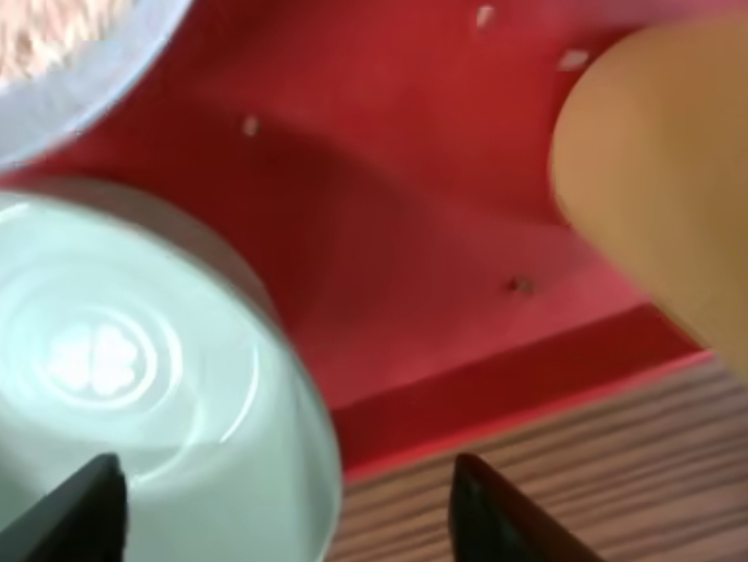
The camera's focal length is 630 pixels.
Q1. Which half of the photo should I crop off to keep the part of the pale green bowl located at (6, 380), right or left?
[A] right
[B] left
A1. A

Q2. If the wrist turned the camera away from the pale green bowl located at (6, 380), would it be turning right or left?
[A] left
[B] right
A2. B

